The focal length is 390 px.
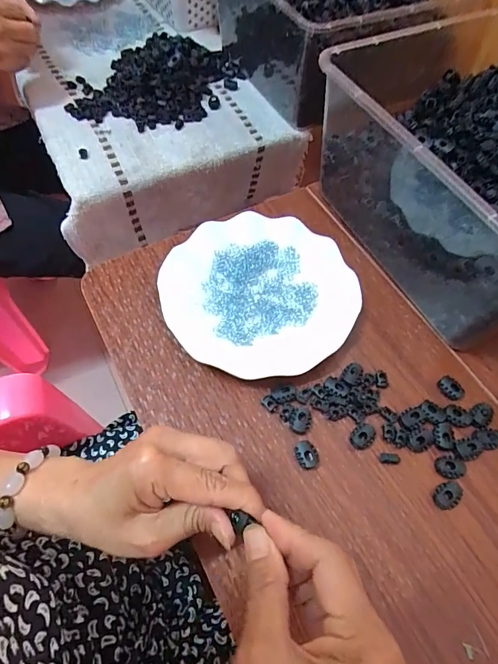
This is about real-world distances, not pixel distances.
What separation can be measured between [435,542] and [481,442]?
91 millimetres

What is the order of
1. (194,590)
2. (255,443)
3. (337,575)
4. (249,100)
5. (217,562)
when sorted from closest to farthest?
(337,575), (217,562), (255,443), (194,590), (249,100)

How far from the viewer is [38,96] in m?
0.570

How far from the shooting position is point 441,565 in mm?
296

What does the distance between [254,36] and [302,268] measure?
38.1 cm

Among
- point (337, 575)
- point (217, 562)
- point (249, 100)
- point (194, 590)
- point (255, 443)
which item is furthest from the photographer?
point (249, 100)

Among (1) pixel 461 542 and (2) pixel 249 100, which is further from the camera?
(2) pixel 249 100

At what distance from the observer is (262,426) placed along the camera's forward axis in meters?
0.340

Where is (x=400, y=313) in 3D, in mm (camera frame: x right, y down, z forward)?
(155, -19, 403)

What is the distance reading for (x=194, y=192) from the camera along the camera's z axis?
0.564m

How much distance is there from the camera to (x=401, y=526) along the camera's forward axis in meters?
0.310

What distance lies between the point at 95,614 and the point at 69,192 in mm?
448

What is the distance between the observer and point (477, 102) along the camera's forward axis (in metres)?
0.432

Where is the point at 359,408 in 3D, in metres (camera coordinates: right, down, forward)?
(0.096, 0.067, 0.345)

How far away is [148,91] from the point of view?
21.87 inches

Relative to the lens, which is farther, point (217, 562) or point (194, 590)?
point (194, 590)

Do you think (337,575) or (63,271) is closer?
(337,575)

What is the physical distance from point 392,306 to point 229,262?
0.174 metres

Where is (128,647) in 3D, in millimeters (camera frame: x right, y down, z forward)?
(-100, 263, 329)

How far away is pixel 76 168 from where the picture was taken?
514mm

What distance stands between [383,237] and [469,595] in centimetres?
31.0

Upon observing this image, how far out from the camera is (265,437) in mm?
337

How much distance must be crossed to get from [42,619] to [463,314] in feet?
1.228
